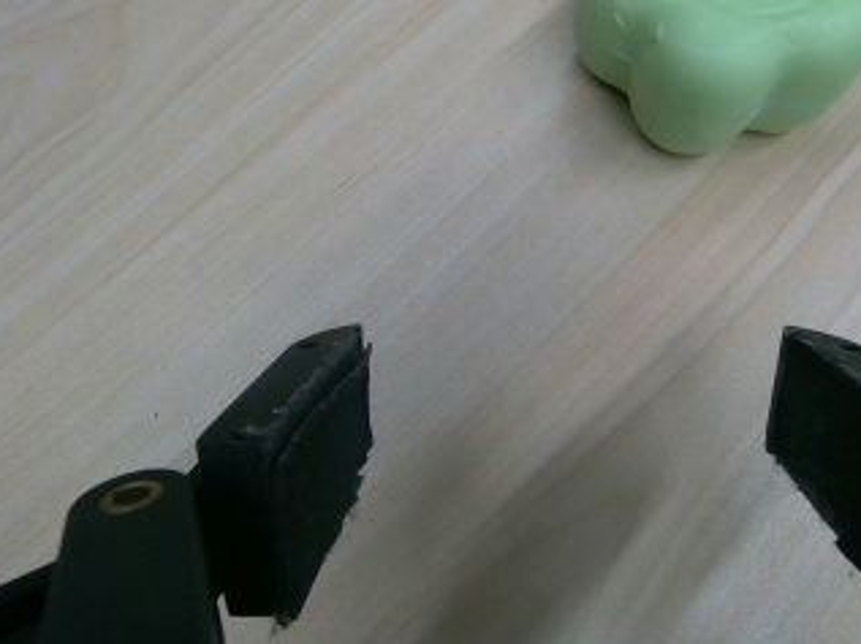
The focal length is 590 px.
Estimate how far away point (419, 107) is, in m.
0.152
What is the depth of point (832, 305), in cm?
13.8
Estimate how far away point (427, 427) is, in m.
0.132
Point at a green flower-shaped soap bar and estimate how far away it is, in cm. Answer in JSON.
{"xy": [723, 66], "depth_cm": 11.6}
